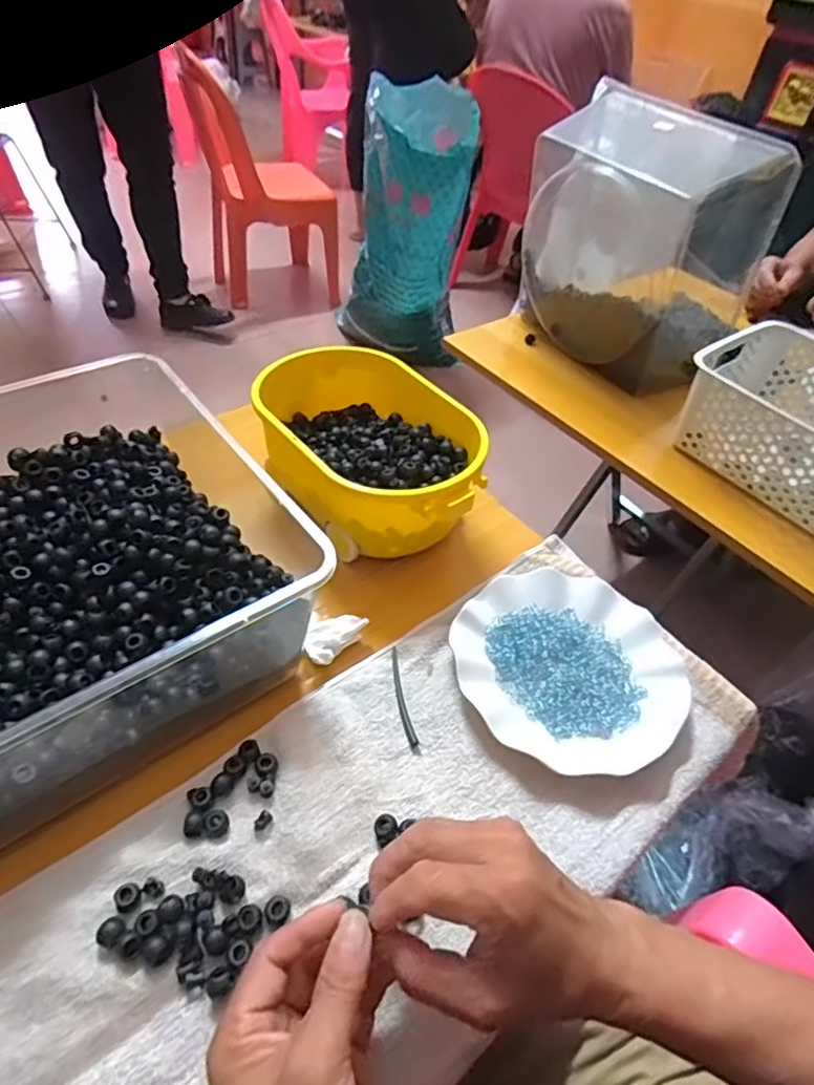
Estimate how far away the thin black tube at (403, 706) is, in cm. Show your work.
Edge pixels: (391, 650), (415, 752)
Real span: about 8.3 cm
Span in pixels = sqrt((415 - 391)^2 + (752 - 650)^2) = 105 px
Focal length: about 600 px
Distance from the camera = focal length * real span / span in pixels = 600 * 8.3 / 105 = 47.4 cm
